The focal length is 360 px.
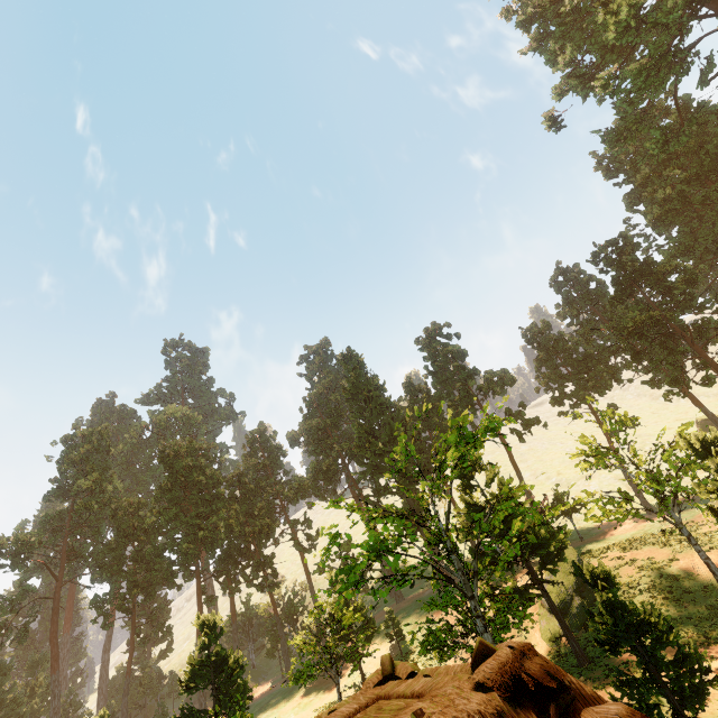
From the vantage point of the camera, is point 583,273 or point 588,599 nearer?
point 588,599

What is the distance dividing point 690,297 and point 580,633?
90.8 feet

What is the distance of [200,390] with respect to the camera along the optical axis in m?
71.3

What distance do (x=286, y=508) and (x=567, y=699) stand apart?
53.4 meters

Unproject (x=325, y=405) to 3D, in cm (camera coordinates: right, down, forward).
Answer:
(-498, 701, 5403)

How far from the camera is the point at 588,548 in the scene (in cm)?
3192

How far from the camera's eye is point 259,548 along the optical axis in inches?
1649

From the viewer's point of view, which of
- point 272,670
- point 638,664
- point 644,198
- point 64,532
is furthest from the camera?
point 272,670

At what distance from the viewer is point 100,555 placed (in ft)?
133

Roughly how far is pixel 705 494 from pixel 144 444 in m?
72.9

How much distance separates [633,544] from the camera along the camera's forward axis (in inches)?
1106

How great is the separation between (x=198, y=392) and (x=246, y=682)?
5776 centimetres

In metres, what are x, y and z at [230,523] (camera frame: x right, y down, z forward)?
(-15.13, 19.36, 42.28)

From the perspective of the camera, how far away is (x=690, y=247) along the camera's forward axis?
3378 centimetres

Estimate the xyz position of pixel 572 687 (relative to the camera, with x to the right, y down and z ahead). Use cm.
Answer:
(242, 371, 406)

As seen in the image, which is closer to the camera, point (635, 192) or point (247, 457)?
point (635, 192)

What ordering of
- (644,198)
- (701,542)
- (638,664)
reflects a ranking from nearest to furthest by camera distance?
(638,664)
(701,542)
(644,198)

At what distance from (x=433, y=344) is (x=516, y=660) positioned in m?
46.1

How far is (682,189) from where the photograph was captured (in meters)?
33.1

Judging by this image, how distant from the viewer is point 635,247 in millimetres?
33156

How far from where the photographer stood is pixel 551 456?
6931 cm

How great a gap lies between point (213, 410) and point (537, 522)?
6505cm

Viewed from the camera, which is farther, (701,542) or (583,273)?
(583,273)
